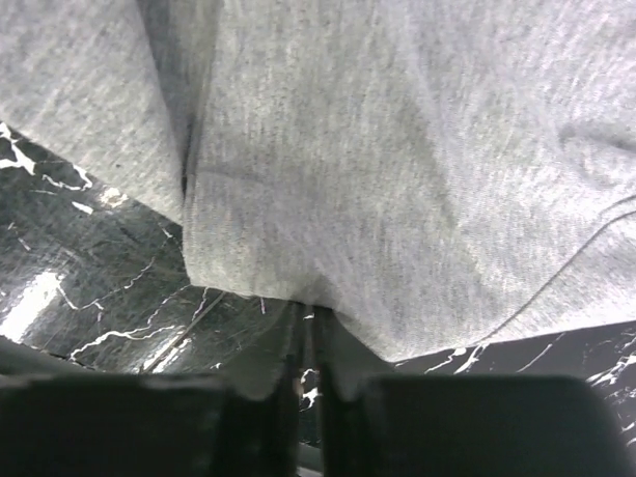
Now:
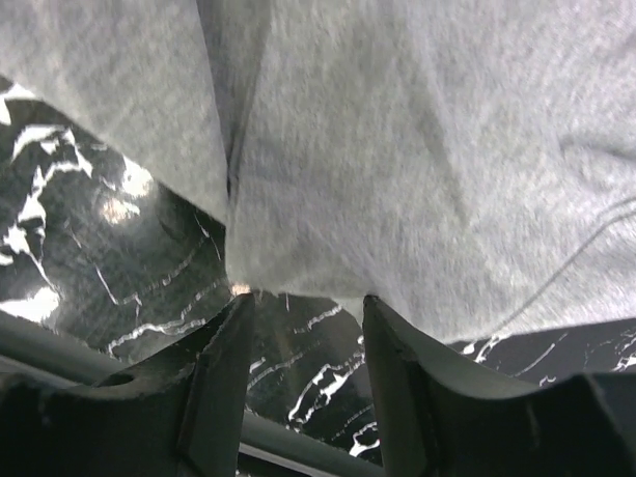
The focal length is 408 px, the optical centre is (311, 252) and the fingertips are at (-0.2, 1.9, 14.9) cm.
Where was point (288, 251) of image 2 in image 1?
[254, 254]
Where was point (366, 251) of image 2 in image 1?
[344, 255]
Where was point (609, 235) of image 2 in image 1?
[611, 235]
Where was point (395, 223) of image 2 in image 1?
[376, 223]
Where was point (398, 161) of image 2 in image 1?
[377, 155]
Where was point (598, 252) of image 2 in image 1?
[599, 253]
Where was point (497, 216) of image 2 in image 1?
[489, 215]
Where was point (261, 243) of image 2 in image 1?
[223, 245]
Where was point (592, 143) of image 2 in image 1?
[596, 134]
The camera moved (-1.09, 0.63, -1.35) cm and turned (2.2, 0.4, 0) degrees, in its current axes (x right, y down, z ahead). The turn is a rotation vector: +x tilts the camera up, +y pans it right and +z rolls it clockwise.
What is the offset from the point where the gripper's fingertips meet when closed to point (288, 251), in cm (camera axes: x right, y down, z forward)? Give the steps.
Match in image 1: (254, 254)
Lens distortion: small
Without the rotation = (254, 254) rotated by (-2.2, -0.4, 0) degrees = (251, 270)
Disparity in x = 251 - 288 = -37 px
Pixels from centre = 251 - 311 = -60 px
Depth = (focal length · move right - pixels from centre · move ahead) / disparity = (408 · (-1.09) - (-60) · (-1.35)) / (-37) = (-444.72 - 81) / (-37) = -525.72 / (-37) = 14.2 cm
Right of the camera = (x - centre x) · depth / focal length = (288 - 311) · 14.2 / 408 = -0.8 cm
Down from the camera = (y - centre y) · depth / focal length = (251 - 252) · 14.2 / 408 = 0.0 cm
From the fingertips = (right, down, depth) - fingertips = (-0.8, 0.0, 14.2) - (-0.2, 1.9, 14.9) = (-0.6, -1.9, -0.7) cm
If I closed now, would that point be between the fingertips? no
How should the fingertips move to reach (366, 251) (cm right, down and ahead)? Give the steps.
Match in image 1: (344, 255)
Lens distortion: small
Without the rotation = (344, 255) rotated by (-2.2, -0.4, 0) degrees = (341, 271)
Disparity in x = 341 - 366 = -25 px
Pixels from centre = 341 - 311 = 30 px
Depth = (focal length · move right - pixels from centre · move ahead) / disparity = (408 · (-1.09) - 30 · (-1.35)) / (-25) = (-444.72 - (-40.5)) / (-25) = -404.22 / (-25) = 16.2 cm
Right of the camera = (x - centre x) · depth / focal length = (366 - 311) · 16.2 / 408 = 2.2 cm
Down from the camera = (y - centre y) · depth / focal length = (251 - 252) · 16.2 / 408 = 0.0 cm
From the fingertips = (right, down, depth) - fingertips = (2.2, 0.0, 16.2) - (-0.2, 1.9, 14.9) = (2.4, -1.9, 1.3) cm
If I closed now, would that point be between the fingertips? no
